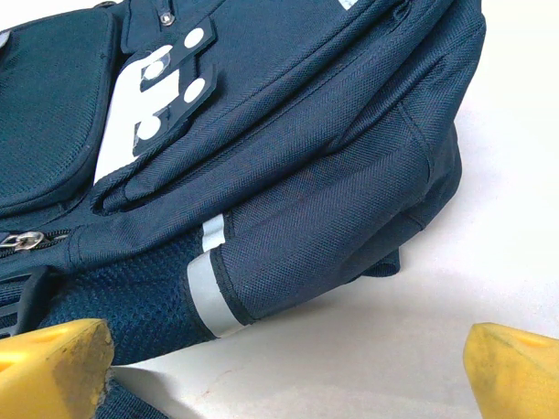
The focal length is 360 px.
distance camera to the spot at [513, 155] - 9 inches
camera distance difference the spot at [158, 307] vs the spot at [507, 349] - 2 inches
camera depth of the spot at [36, 192] - 7 inches
far object the spot at [270, 410] vs the spot at [289, 212] - The spot at [270, 410]
